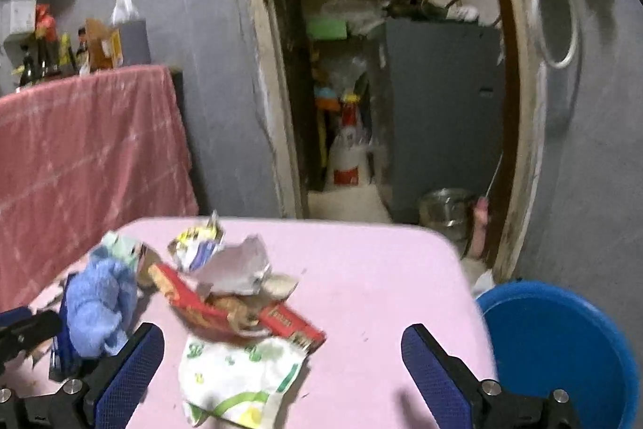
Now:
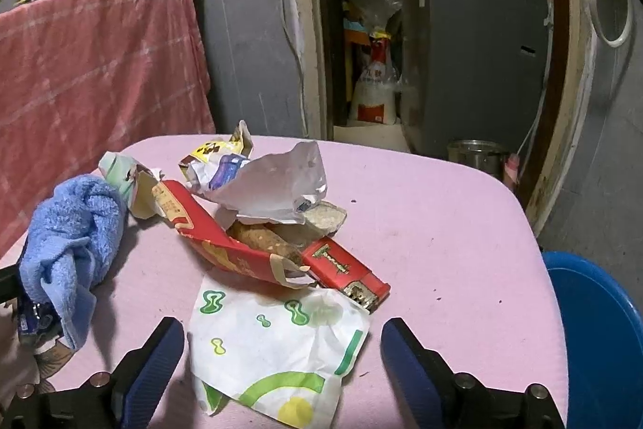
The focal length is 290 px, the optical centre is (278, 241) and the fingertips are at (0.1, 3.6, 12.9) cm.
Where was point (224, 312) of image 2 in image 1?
[203, 356]
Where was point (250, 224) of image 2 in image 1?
[220, 296]
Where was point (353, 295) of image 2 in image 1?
[296, 341]
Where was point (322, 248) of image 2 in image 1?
[273, 309]
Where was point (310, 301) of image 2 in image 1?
[262, 346]
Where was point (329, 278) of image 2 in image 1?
[278, 330]
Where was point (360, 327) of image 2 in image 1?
[296, 361]
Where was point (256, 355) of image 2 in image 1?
[225, 383]
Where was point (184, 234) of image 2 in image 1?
[173, 303]
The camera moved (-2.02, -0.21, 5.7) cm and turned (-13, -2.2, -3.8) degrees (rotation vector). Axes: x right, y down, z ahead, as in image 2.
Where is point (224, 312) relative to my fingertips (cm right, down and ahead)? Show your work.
Same point in image 1: (203, 356)
Lens distortion: too large to triangulate
Estimated depth ≈ 12.6 cm
Right of the camera = (x - centre x) · depth / focal length = (224 - 278) · 12.6 / 290 = -2.3 cm
Down from the camera = (y - centre y) · depth / focal length = (312 - 241) · 12.6 / 290 = 3.1 cm
Offset = (right, down, depth) - fingertips = (-2.3, 3.1, 12.6) - (0.1, 3.6, 12.9) = (-2.4, -0.5, -0.3) cm
Is that point where the fingertips would close? maybe
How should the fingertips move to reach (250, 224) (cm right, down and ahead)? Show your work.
Same point in image 1: (220, 296)
Lens distortion: too large to triangulate
Estimated depth ≈ 15.7 cm
Right of the camera = (x - centre x) · depth / focal length = (250 - 278) · 15.7 / 290 = -1.5 cm
Down from the camera = (y - centre y) · depth / focal length = (224 - 241) · 15.7 / 290 = -0.9 cm
Offset = (right, down, depth) - fingertips = (-1.5, -0.9, 15.7) - (0.1, 3.6, 12.9) = (-1.6, -4.5, 2.8) cm
Is that point where the fingertips would close? no
